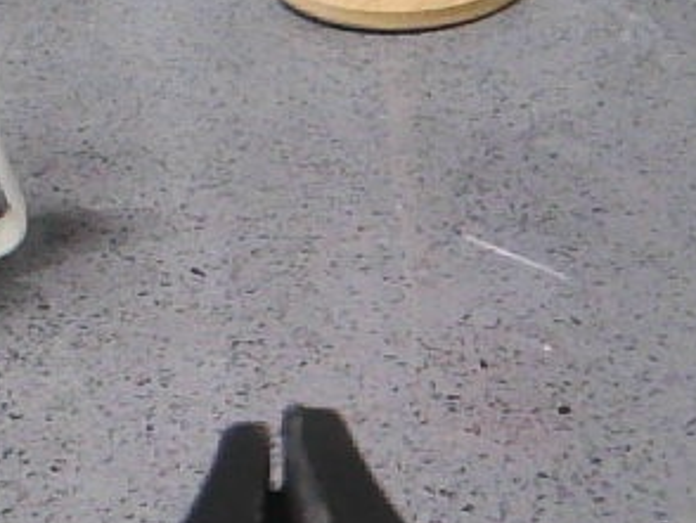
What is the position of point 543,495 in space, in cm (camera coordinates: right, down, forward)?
(4.9, 5.8, 30.2)

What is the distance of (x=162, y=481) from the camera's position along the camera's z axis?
30.9cm

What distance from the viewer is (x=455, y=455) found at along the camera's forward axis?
0.31 metres

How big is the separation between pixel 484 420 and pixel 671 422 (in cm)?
4.9

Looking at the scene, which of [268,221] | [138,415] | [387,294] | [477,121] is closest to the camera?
[138,415]

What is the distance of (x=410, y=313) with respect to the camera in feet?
1.18

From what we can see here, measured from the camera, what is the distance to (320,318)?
359 millimetres

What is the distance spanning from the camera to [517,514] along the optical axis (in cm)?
29.8

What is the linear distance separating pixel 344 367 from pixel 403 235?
0.220 ft

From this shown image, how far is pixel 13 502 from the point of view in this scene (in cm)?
30.5

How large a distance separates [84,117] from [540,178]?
0.18 metres

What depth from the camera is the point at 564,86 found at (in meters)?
0.47

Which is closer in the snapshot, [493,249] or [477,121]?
[493,249]

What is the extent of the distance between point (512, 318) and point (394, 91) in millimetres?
146

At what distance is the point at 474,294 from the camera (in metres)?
0.37

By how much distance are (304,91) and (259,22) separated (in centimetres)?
7.0

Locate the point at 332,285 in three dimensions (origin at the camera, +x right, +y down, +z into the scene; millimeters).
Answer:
(-5, 7, 373)

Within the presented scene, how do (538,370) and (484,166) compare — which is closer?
(538,370)

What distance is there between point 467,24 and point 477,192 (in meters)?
0.13

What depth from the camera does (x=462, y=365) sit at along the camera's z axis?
34.1cm

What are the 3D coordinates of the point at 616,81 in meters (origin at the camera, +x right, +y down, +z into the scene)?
(0.106, -0.072, 0.469)

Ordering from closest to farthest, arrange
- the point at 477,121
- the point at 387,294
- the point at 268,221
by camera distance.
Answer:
the point at 387,294 → the point at 268,221 → the point at 477,121

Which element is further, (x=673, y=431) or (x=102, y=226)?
(x=102, y=226)
